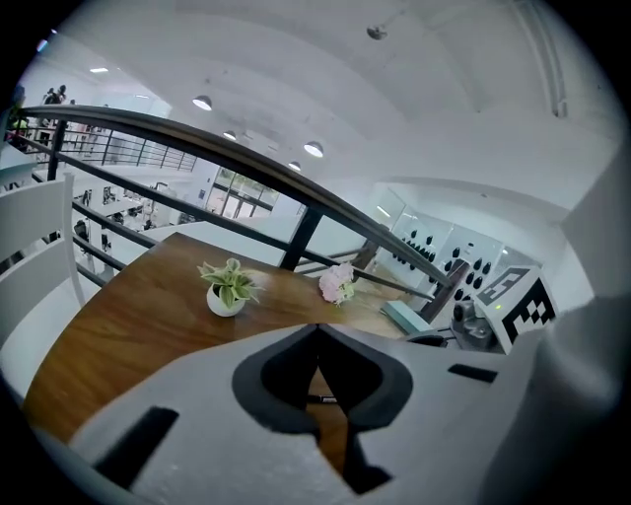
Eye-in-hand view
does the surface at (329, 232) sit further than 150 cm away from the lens yes
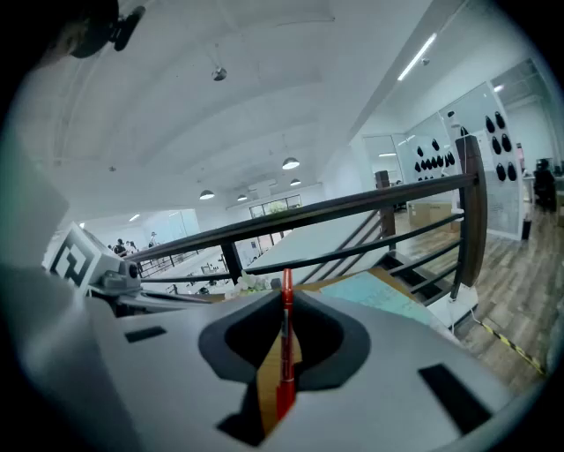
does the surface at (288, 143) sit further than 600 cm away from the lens no
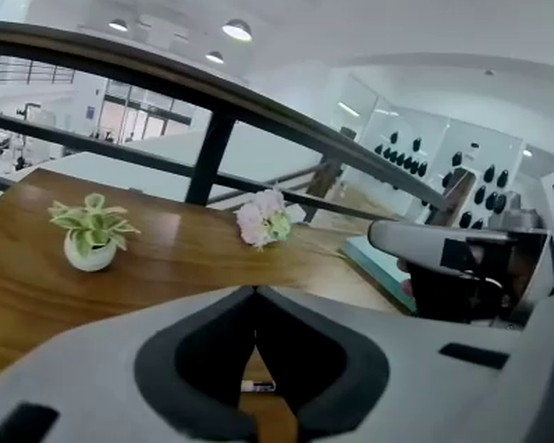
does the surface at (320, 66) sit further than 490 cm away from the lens no
